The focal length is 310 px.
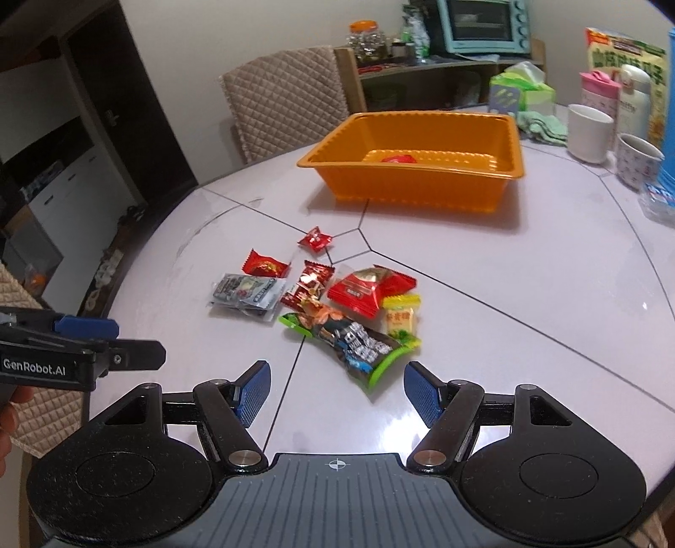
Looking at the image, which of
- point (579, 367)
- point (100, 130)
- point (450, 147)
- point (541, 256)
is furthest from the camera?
point (100, 130)

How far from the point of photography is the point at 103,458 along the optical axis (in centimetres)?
4.6

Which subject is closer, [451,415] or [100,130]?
[451,415]

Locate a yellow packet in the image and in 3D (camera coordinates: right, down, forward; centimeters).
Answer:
(401, 316), at (5.2, 2.0, 25.0)

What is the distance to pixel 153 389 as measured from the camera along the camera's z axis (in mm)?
80

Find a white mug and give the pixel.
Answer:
[588, 130]

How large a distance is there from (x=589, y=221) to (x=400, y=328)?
0.290 meters

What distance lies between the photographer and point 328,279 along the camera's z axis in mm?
313

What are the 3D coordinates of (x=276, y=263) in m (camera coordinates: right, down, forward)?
(-0.064, -0.030, 0.335)

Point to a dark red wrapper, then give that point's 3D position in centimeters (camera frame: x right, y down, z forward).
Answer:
[307, 289], at (-2.8, -0.2, 30.4)

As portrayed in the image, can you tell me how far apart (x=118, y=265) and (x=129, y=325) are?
219.5 centimetres

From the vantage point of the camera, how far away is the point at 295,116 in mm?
1063

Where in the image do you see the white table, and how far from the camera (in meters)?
[527,269], 0.272 meters

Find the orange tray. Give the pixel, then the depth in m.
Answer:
(422,185), 0.346 m

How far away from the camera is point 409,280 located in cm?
27.5

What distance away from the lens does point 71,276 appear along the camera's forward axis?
1.631 metres

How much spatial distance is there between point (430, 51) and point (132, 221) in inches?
106.62

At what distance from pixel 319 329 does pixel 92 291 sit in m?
2.360

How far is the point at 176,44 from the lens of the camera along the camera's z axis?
89.7 cm

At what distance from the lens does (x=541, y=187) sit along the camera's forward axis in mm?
354

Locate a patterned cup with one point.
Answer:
[636,162]

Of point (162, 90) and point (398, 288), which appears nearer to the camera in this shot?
point (398, 288)

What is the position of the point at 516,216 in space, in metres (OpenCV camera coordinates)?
(0.215, -0.090, 0.326)
